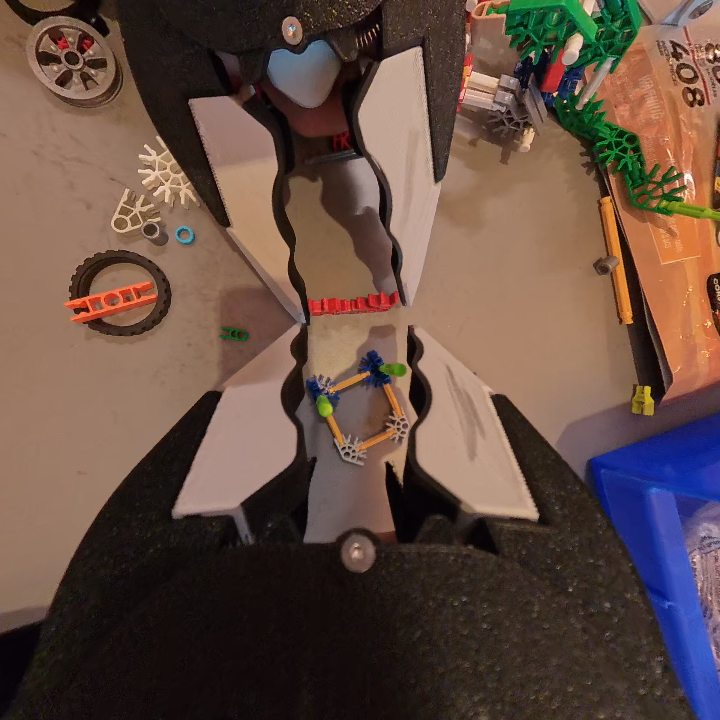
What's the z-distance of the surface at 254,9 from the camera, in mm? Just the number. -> 82
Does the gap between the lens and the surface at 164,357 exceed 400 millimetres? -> no
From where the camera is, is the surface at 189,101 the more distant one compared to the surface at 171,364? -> no
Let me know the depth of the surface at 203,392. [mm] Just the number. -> 167
